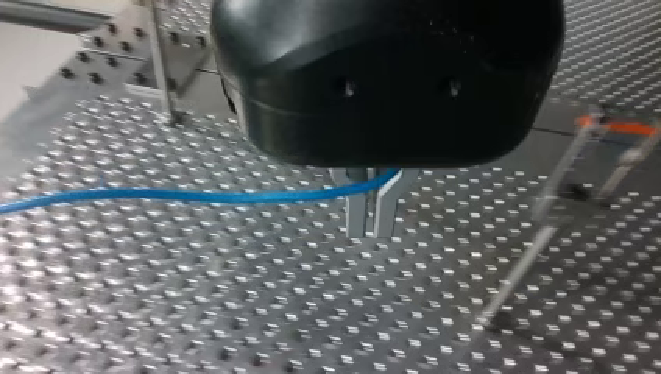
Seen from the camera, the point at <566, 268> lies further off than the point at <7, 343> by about 3 inches.
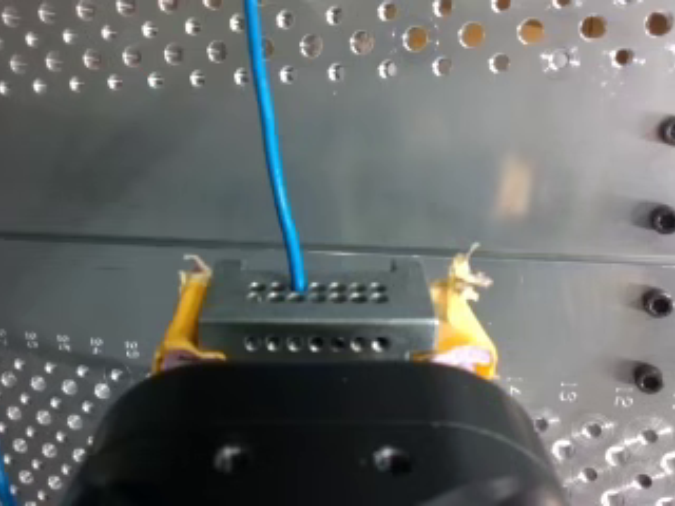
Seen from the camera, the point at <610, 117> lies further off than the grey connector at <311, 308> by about 4 inches.
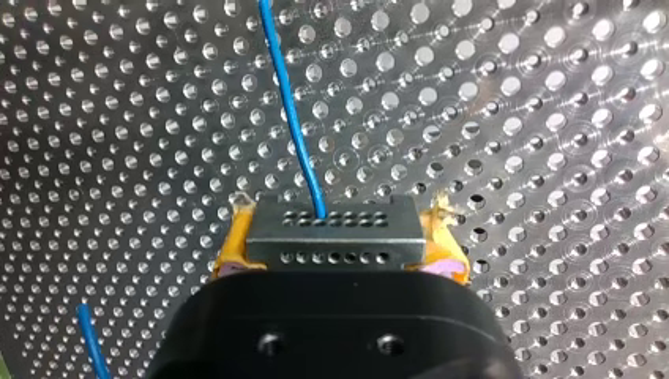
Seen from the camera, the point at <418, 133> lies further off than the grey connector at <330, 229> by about 5 inches.
